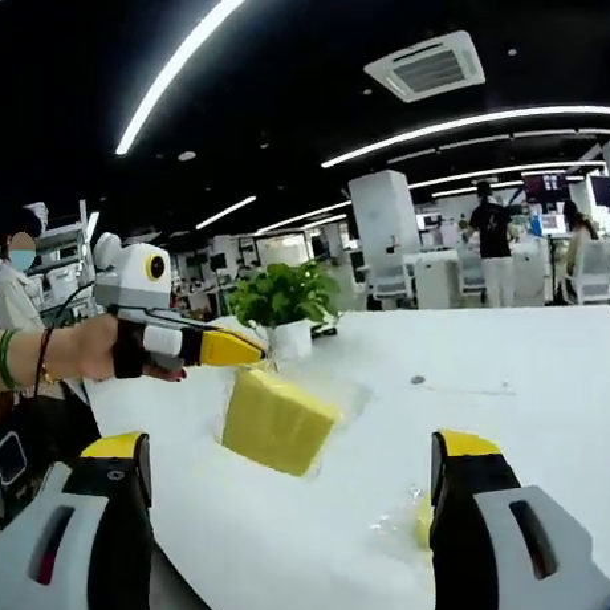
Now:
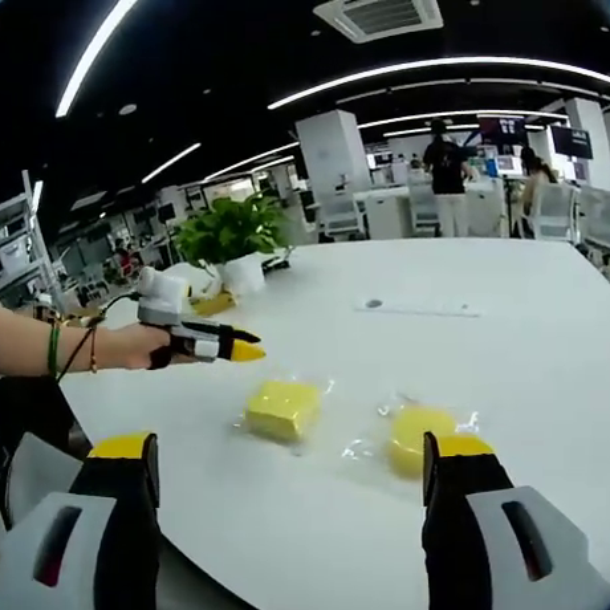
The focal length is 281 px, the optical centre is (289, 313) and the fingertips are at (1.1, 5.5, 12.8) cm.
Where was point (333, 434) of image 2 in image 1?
[364, 507]
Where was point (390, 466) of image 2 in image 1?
[414, 542]
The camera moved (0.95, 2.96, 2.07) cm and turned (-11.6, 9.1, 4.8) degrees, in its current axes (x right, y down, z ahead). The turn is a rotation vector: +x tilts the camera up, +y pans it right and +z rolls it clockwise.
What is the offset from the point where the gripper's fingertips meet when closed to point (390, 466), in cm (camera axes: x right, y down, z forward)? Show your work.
Same point in image 1: (414, 542)
Lens distortion: too large to triangulate
Depth ~ 27.1 cm
Right of the camera ~ 11.5 cm
Down from the camera ~ 17.4 cm
Offset = (right, down, depth) - fingertips = (11.5, 17.4, 27.1) - (1.1, 5.5, 12.8) = (10.4, 11.9, 14.3) cm
Would closing now pinch that exact spot? no
